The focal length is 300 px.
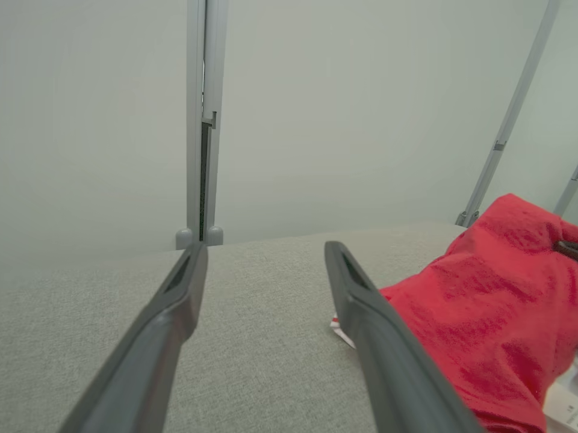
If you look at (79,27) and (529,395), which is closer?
(529,395)

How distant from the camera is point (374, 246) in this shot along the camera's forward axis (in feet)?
1.52

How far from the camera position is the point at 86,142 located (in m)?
0.51

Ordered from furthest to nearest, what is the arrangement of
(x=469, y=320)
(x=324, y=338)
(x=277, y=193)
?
(x=277, y=193)
(x=324, y=338)
(x=469, y=320)

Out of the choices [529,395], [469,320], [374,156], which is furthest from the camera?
[374,156]

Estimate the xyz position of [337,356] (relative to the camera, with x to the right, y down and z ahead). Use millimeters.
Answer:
(39, 114, 234)

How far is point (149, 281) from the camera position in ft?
0.97

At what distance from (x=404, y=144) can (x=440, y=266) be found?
723mm

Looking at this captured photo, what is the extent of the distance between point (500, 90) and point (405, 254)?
2.925ft

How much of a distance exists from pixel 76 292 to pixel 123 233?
1.227 ft

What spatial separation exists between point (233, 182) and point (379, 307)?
63.3 centimetres

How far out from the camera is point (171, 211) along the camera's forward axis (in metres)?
0.64

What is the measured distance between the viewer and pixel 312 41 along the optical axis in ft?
2.12

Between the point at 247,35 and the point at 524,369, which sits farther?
the point at 247,35

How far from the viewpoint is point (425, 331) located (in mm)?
225

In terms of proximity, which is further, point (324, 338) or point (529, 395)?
point (324, 338)

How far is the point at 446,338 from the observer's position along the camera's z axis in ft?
0.72

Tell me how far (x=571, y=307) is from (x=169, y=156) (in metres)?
0.62

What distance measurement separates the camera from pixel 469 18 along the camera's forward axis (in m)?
0.82

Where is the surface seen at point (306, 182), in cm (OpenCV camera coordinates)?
(4.4, -8.8, 77.9)

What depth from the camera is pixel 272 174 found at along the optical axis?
724 mm

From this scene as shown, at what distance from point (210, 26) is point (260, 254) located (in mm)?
450

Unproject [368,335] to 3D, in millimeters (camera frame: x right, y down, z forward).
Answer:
(20, 30, 74)
